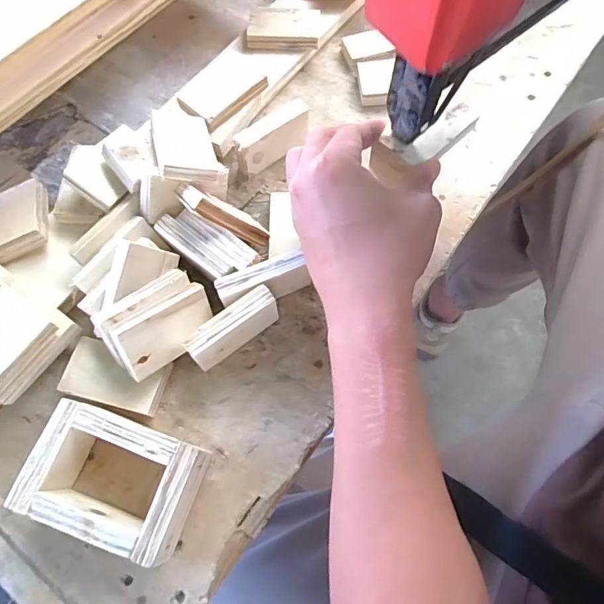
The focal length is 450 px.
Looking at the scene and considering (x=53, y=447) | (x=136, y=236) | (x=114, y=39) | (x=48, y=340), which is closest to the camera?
(x=53, y=447)

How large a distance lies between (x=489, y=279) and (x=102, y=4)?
0.66 meters

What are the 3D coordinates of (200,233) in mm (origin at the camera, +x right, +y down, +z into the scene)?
(-78, -53, 349)

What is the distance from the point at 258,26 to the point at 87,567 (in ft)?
1.57

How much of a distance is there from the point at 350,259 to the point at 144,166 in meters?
0.19

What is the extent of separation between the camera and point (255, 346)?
35.7 cm

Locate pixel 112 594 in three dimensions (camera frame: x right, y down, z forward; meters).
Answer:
(-0.122, 0.189, 0.292)

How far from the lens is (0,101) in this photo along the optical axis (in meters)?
0.35

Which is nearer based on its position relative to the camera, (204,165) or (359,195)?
(359,195)

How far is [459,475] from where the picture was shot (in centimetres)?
41.6

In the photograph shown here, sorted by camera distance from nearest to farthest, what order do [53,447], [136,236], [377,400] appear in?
[377,400] → [53,447] → [136,236]

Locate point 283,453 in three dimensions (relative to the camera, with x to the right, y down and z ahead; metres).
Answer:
(-0.013, 0.108, 0.325)

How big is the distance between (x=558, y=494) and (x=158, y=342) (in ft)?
1.05

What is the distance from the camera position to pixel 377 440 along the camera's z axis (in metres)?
0.25

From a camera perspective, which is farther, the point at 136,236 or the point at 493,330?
the point at 493,330

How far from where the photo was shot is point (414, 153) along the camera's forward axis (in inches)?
12.51

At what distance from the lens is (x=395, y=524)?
0.23 metres

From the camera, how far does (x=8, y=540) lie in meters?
0.30

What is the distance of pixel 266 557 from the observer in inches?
16.30

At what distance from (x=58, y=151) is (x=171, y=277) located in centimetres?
20.2

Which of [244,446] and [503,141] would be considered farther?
[503,141]

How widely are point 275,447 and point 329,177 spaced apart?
0.19 m

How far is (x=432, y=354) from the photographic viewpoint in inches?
40.23
